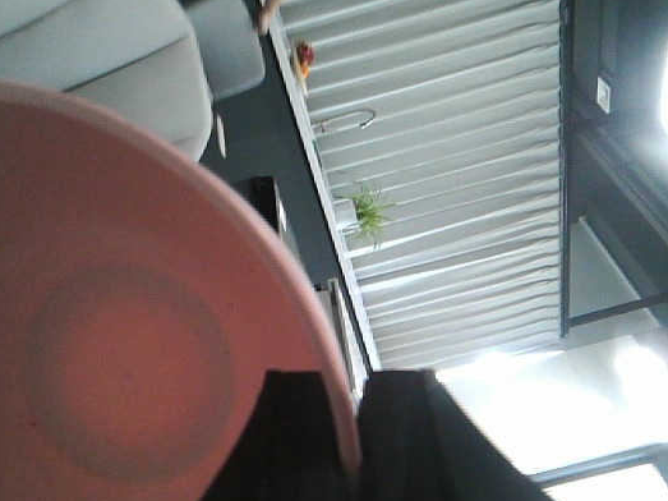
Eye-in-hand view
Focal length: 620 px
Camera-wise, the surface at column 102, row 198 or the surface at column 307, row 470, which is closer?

the surface at column 307, row 470

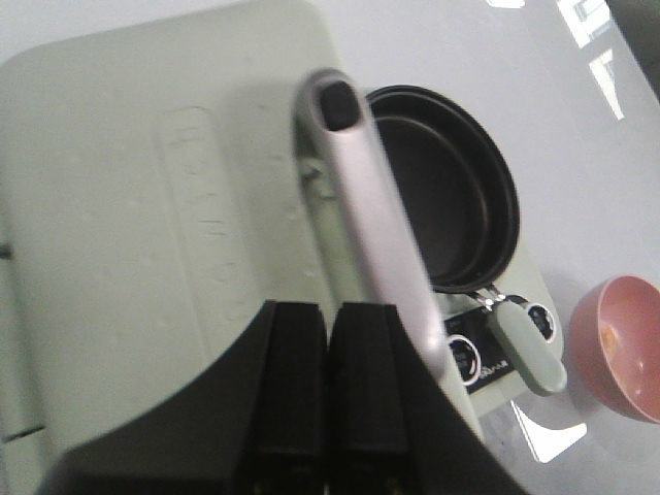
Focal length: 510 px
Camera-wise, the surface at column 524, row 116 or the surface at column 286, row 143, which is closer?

the surface at column 286, row 143

